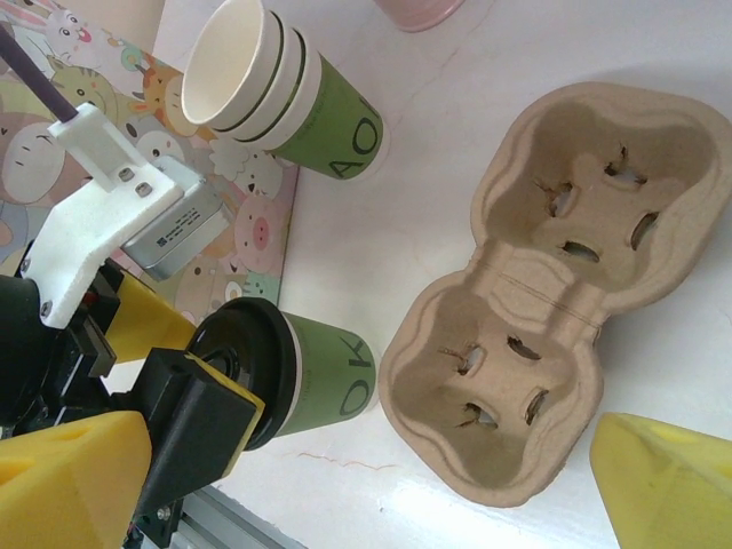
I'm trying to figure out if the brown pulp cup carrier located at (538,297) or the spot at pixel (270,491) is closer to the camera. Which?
the brown pulp cup carrier located at (538,297)
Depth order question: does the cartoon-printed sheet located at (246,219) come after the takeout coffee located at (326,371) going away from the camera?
yes
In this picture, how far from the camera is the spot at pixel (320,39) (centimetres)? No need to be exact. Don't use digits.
forty-six centimetres
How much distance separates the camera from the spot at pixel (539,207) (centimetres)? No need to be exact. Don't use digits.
twenty-six centimetres
